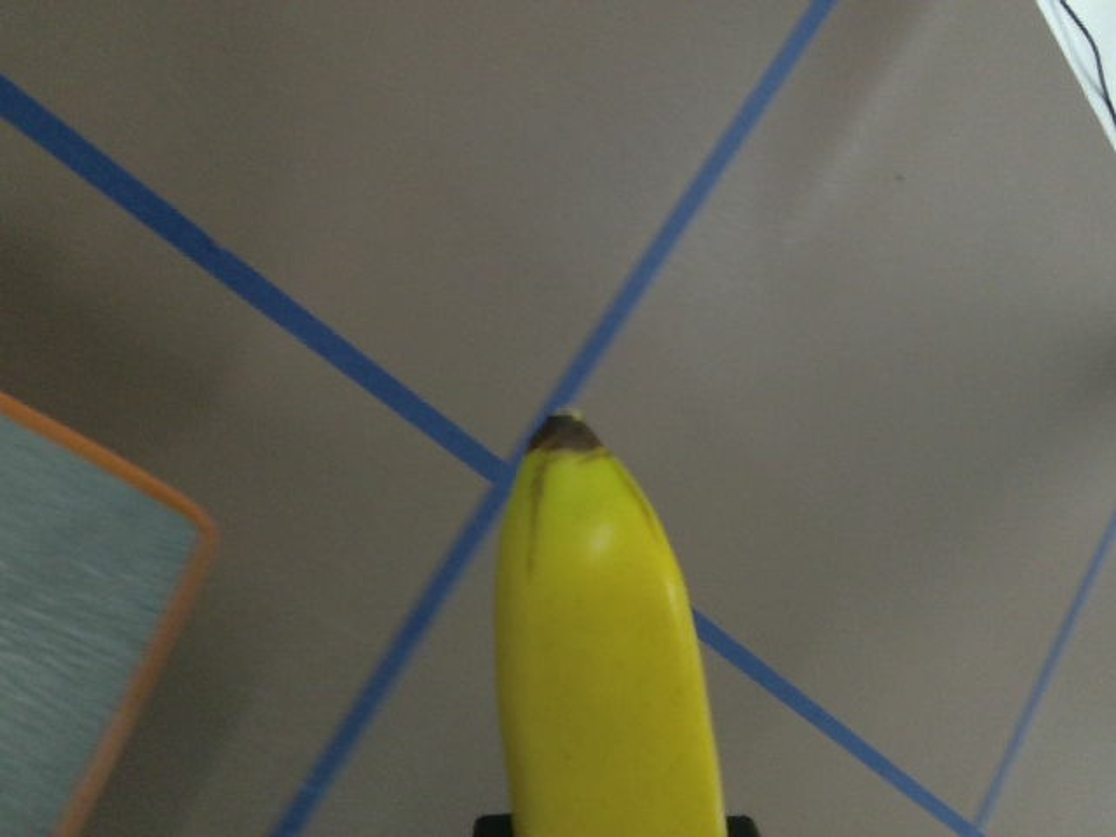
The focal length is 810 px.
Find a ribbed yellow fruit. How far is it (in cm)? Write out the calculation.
Location: (611, 750)
Edge pixels: (498, 642), (692, 618)
Size in pixels = √((692 − 498)² + (642 − 618)²) = 195 px
Real size ≈ 3.2 cm
Distance from the camera = focal length × real size ÷ size in pixels = 810 × 3.2 ÷ 195 = 13.3 cm
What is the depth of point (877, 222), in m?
0.37
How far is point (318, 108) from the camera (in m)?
0.27
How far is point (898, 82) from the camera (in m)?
0.37
